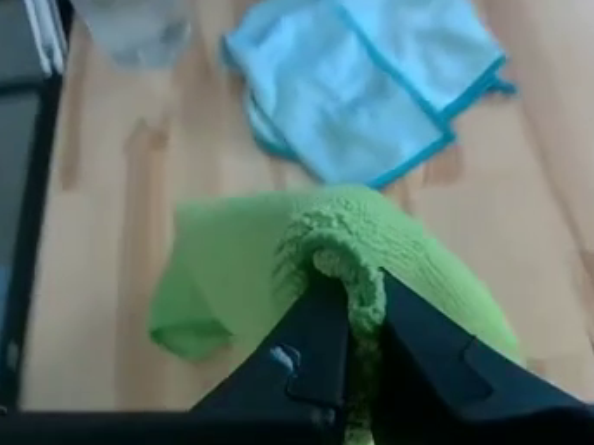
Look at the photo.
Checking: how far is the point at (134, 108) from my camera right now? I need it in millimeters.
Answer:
469 mm.
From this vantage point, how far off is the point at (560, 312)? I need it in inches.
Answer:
13.8 in.
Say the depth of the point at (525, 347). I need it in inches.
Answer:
13.5 in.
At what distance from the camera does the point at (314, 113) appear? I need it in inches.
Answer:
16.9 in.
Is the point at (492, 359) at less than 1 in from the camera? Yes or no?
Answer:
No.
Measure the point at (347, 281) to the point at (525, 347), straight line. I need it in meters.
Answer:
0.288 m.
